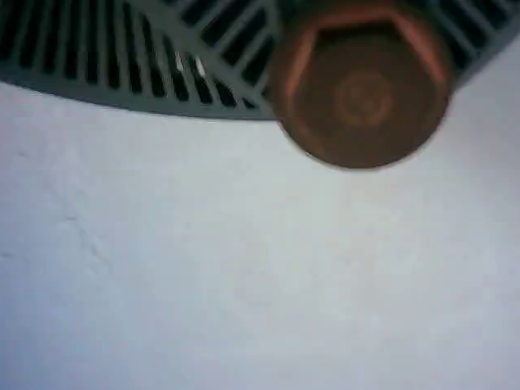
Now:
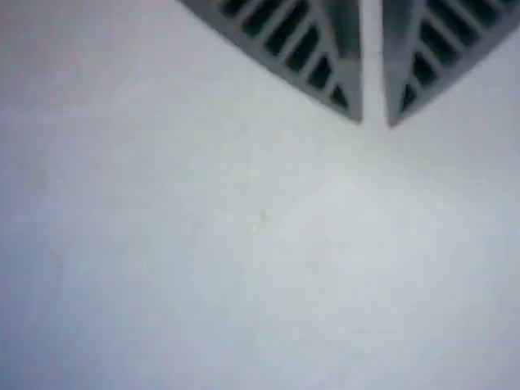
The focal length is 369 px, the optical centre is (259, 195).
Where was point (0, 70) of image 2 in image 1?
out of view
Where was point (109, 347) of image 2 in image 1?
out of view
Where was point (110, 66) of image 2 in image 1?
out of view
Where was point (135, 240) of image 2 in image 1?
out of view
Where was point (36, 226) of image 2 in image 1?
out of view
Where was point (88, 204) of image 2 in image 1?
out of view
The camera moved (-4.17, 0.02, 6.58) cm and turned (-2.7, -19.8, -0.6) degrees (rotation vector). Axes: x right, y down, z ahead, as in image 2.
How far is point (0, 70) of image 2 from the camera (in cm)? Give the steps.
In image 1: out of view, so can't triangulate
Estimated depth ≈ 17.8 cm
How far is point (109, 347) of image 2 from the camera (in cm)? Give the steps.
In image 1: out of view, so can't triangulate
Estimated depth ≈ 15.1 cm
